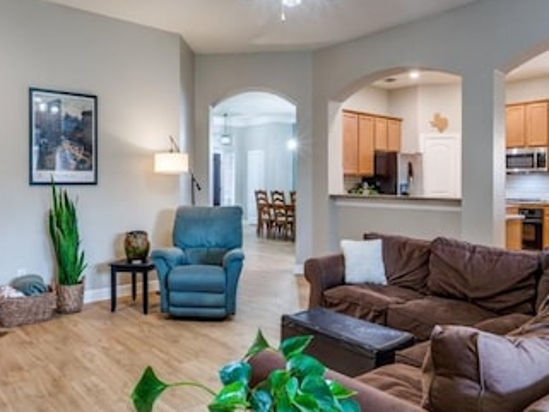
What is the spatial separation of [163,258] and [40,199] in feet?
4.55

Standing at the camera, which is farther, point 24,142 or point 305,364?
point 24,142

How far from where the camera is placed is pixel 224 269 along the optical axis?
4166mm

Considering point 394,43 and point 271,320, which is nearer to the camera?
point 271,320

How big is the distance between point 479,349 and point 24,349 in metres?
3.32

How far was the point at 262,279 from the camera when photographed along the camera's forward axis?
5.94 metres

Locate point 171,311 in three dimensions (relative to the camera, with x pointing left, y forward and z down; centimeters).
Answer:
(94, 413, 95)

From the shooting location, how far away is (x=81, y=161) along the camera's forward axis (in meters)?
4.59

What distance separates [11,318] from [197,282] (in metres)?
1.61

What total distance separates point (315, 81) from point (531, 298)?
4.00 metres

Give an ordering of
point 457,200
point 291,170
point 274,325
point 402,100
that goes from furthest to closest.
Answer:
1. point 291,170
2. point 402,100
3. point 457,200
4. point 274,325

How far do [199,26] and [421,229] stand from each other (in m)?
3.35

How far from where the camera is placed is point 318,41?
5703 mm

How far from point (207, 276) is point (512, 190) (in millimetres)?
6050

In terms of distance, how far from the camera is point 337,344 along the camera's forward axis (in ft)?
8.12

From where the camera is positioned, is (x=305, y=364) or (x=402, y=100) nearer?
(x=305, y=364)

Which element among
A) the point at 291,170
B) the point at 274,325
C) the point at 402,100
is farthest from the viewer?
the point at 291,170

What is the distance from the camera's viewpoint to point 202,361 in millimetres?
3232

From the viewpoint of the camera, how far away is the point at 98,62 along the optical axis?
467 cm

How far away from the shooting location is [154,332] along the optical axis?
382 centimetres

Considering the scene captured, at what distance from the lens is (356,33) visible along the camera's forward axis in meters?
5.41

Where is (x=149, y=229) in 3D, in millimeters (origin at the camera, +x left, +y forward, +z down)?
(1448, 5186, 266)

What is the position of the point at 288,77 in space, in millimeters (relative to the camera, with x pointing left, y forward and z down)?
(-161, 6167, -1746)
